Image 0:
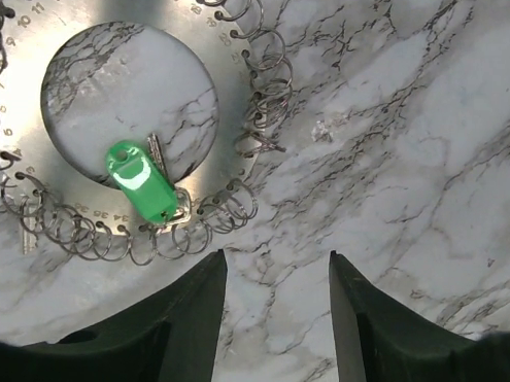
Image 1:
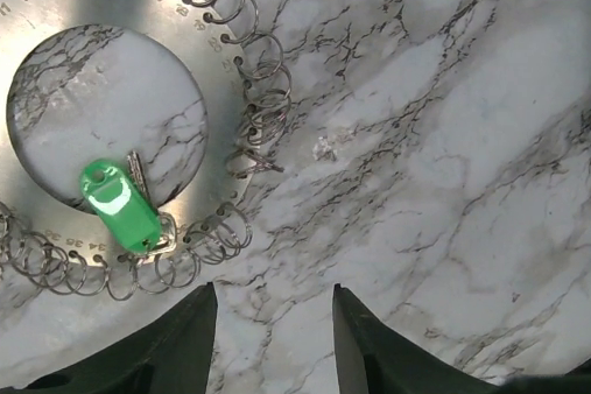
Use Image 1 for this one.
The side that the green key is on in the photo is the left.
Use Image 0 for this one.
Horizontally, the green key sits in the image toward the left.
